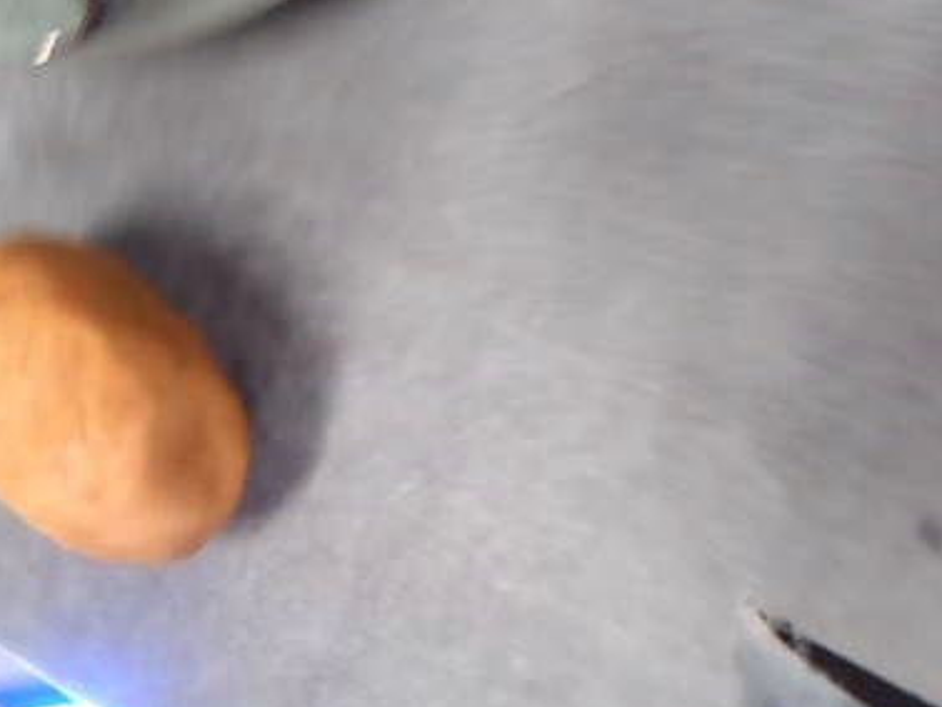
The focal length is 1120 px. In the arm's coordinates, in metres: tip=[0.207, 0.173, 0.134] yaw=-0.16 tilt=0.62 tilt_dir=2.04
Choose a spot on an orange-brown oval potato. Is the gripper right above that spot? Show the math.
Orange-brown oval potato: pixel (83, 400)
Going straight down, the gripper lands at: (584, 598)
Offset right in the image ≈ -0.099 m
Offset up in the image ≈ 0.042 m
Image right, in the arm's axes = (cos(yaw), sin(yaw)) = (cos(-0.16), sin(-0.16)) = (0.987, -0.159)
Image up, in the arm's axes = (-sin(yaw), cos(yaw)) = (0.159, 0.987)
Move = offset right × image right + offset up × image up = -0.099 × (0.987, -0.159) + 0.042 × (0.159, 0.987) = (-0.091, 0.057) m
Goal = tip + move = (0.207, 0.173) + (-0.091, 0.057) = (0.116, 0.230) m
Distance to move = √((-0.091)² + 0.057²) = 0.107 m
Lined up (within 0.02 m)? 0.107 ≥ 0.02, so no
